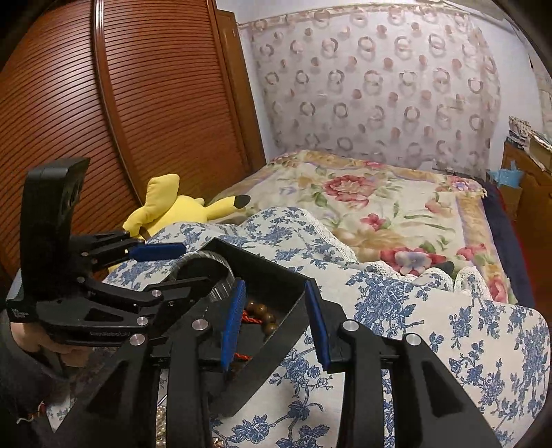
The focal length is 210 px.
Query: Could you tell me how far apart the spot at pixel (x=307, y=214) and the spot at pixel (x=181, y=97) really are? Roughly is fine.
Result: I'd say 32 inches.
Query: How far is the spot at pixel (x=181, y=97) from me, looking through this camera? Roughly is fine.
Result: About 31 inches.
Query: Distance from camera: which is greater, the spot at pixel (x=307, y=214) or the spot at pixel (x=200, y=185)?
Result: The spot at pixel (x=200, y=185) is the more distant one.
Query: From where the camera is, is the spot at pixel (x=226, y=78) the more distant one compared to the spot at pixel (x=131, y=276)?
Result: Yes.
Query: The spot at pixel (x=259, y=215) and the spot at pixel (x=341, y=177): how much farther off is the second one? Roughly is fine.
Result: Something like 14 inches.
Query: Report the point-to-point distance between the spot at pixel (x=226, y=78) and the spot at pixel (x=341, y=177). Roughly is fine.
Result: It's about 35 inches.
